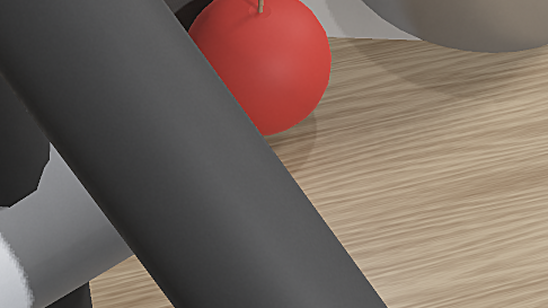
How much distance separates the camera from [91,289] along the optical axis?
0.487m

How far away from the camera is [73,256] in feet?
0.936

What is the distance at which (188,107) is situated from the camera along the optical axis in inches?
8.45

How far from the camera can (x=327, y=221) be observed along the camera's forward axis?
52.2cm

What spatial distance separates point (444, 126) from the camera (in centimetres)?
56.9

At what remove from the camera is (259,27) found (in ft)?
1.660

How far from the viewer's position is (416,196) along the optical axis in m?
0.536
